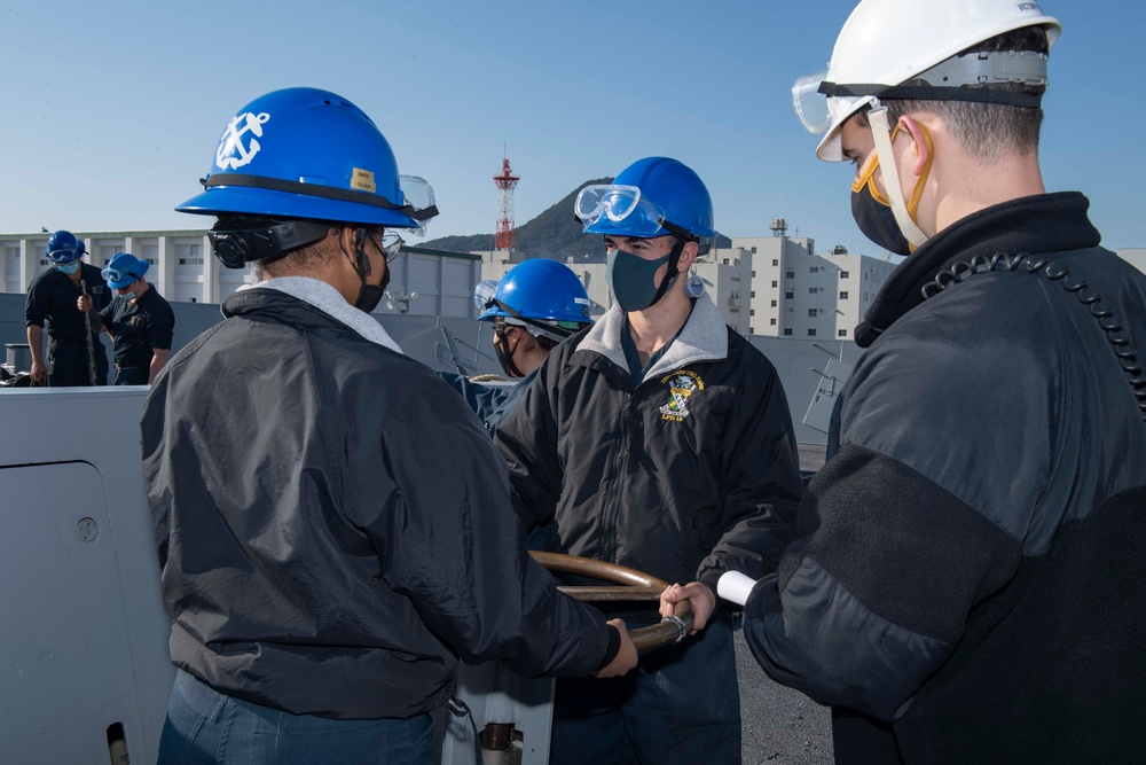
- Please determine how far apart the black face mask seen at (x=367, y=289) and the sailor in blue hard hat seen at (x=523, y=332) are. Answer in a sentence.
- Going straight from the black face mask seen at (x=367, y=289) to the sailor in blue hard hat seen at (x=523, y=332) covers 4.7 ft.
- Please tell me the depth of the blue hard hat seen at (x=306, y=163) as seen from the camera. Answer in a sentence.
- From the viewpoint of this photo, the blue hard hat seen at (x=306, y=163) is 6.1 ft away.
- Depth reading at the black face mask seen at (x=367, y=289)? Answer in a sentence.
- The estimated depth of the black face mask seen at (x=367, y=289) from the camera is 6.1 ft.
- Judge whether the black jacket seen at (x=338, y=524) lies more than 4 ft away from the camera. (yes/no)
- Yes
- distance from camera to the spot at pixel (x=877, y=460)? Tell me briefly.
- The depth of the spot at pixel (x=877, y=460) is 4.9 ft.
